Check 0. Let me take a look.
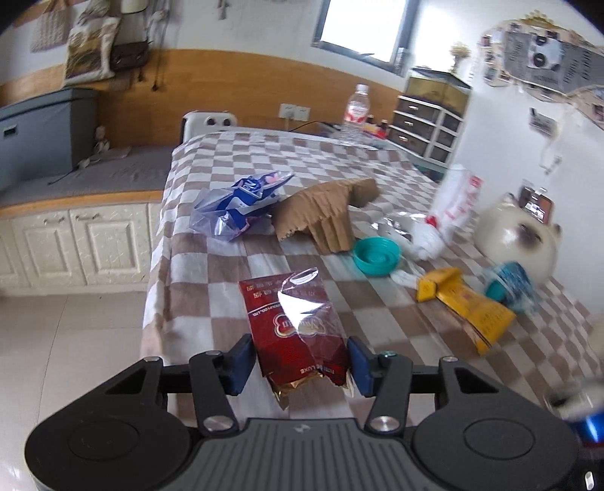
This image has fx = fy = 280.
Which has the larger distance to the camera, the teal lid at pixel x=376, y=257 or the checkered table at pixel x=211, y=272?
teal lid
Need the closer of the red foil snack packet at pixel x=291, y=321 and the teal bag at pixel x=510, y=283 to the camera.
red foil snack packet
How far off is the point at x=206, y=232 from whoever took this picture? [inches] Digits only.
10.0
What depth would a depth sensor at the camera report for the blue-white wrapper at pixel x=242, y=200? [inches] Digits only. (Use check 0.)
10.0
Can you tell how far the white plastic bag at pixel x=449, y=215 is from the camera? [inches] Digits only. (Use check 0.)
11.4
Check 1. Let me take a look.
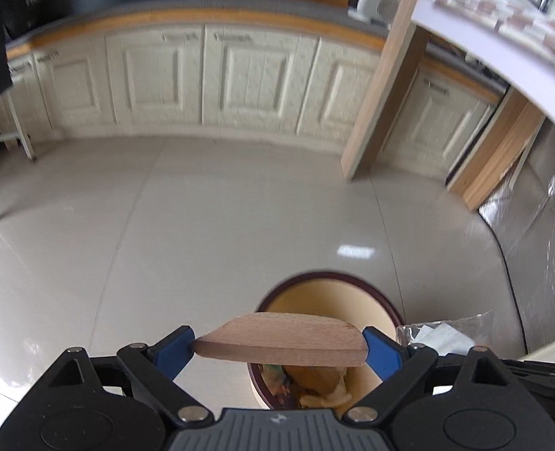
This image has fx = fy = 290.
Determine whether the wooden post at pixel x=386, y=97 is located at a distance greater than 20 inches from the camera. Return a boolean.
true
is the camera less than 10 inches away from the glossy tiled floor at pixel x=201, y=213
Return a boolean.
false
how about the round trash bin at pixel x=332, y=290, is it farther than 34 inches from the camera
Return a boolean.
false
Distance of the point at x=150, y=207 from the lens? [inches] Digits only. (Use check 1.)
30.8
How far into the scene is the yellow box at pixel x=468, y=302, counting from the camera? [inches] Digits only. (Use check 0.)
9.0
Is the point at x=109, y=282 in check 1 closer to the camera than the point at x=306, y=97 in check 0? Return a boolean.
true
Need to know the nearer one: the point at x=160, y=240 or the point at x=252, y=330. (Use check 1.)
point at x=252, y=330
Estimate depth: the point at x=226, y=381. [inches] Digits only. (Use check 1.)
20.3
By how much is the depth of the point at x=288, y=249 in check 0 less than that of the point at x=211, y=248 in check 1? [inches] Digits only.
17.3
